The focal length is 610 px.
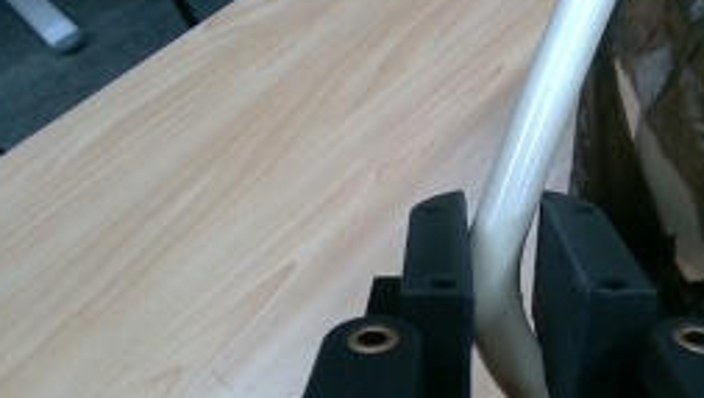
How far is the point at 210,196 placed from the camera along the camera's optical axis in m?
0.35

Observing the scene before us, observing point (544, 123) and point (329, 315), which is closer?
point (544, 123)

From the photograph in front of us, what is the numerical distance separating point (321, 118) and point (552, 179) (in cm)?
14.2

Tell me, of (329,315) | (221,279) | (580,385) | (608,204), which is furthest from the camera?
(221,279)

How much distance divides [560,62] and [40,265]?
0.33 metres

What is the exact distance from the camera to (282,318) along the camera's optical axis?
0.30m

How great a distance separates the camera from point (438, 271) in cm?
8.1

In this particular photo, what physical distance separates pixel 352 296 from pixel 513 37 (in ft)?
0.66

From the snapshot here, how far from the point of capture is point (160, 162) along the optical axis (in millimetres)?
376

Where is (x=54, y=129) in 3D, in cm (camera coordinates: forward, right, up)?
(40.9, -18.1, 4.2)

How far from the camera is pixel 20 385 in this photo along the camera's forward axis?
31.0cm

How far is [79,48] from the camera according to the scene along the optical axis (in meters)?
1.47

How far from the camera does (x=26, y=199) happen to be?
379 mm

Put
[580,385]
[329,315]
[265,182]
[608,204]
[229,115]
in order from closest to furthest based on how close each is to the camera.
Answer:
[580,385]
[608,204]
[329,315]
[265,182]
[229,115]

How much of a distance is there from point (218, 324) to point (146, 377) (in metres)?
0.04

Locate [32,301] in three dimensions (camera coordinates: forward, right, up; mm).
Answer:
(337, -162, -54)

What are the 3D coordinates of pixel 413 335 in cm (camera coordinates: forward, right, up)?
(7.2, 0.8, -1.6)

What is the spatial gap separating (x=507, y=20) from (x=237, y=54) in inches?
7.05

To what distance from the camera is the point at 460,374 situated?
0.08m

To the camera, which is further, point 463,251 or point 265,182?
point 265,182

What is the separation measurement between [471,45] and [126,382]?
273mm

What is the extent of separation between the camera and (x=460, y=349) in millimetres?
77
